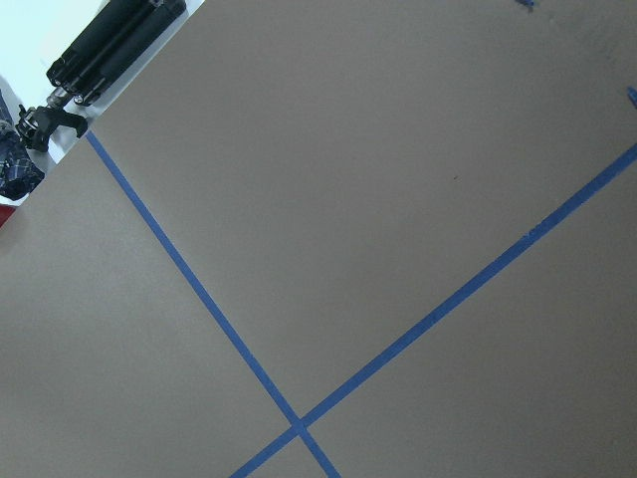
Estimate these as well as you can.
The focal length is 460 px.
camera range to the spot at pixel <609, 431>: 0.361 m
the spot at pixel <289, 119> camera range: 0.451 m
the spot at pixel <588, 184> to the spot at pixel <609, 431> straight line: 0.196 m
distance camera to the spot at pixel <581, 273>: 0.372 m
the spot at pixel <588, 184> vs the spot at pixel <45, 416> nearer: The spot at pixel <588, 184>
